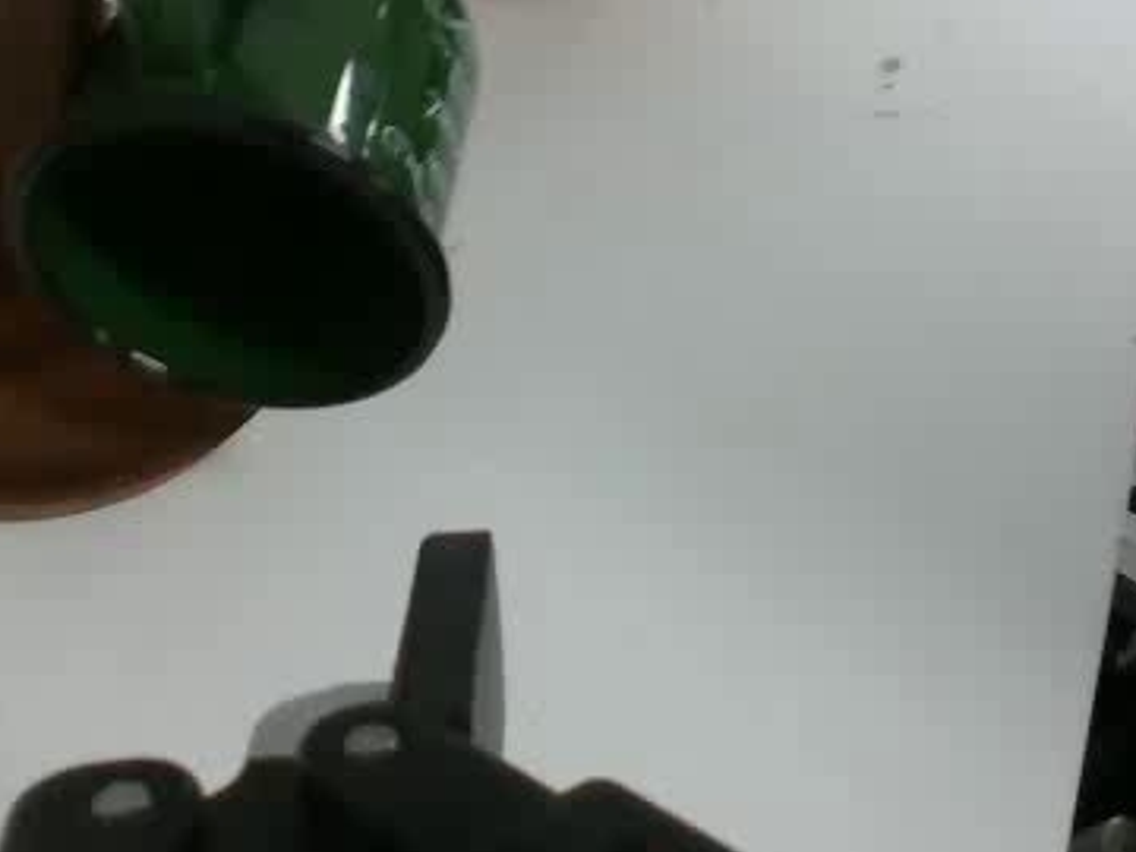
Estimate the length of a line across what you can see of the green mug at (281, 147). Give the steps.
Real size ≈ 7.6 cm
Edge pixels: (87, 75), (445, 208)
Size in pixels = √((445 − 87)² + (208 − 75)²) = 382 px
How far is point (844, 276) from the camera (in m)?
0.561
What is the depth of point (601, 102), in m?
0.559
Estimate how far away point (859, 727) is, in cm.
49.6
